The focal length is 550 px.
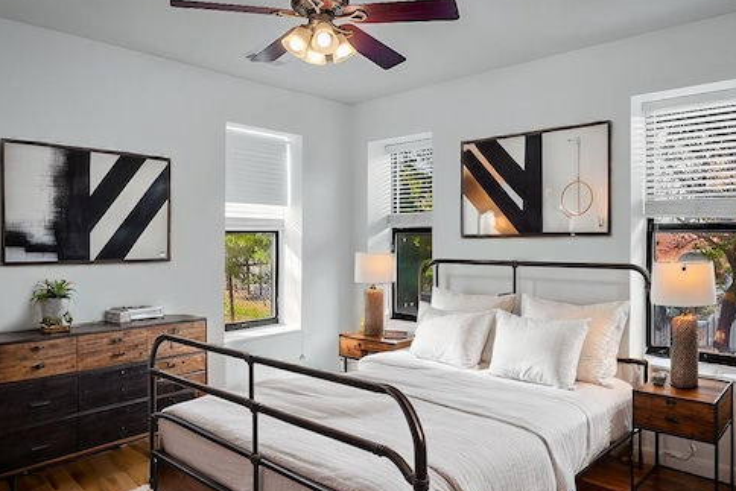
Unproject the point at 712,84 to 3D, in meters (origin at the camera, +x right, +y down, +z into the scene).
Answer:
(2.08, -0.97, 3.19)

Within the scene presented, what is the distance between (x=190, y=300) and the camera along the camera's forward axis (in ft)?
14.2

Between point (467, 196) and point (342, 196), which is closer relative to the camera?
point (467, 196)

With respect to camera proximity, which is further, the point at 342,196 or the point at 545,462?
the point at 342,196

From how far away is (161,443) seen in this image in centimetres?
284

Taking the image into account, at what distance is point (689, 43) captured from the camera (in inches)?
128

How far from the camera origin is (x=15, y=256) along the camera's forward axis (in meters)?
3.54

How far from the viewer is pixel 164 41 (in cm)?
381

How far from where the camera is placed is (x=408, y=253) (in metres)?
5.21

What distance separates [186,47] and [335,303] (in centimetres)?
255

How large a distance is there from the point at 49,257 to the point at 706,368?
13.9ft

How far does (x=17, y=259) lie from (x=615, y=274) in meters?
3.79

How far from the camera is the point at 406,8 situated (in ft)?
7.94

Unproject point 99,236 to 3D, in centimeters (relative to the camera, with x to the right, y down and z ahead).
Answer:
(-181, -6, 389)

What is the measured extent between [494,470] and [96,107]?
343 centimetres

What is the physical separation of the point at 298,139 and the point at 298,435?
129 inches

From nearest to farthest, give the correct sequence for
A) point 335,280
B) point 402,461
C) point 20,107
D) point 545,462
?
point 402,461 → point 545,462 → point 20,107 → point 335,280

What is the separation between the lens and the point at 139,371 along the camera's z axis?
12.0 feet

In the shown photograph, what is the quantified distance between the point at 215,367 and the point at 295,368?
2.47m

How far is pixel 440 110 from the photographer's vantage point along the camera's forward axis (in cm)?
463

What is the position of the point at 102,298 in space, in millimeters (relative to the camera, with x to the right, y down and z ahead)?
(-1795, 365, 3895)

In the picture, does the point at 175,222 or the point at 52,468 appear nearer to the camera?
the point at 52,468

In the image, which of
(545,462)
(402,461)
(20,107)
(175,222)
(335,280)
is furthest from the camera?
(335,280)
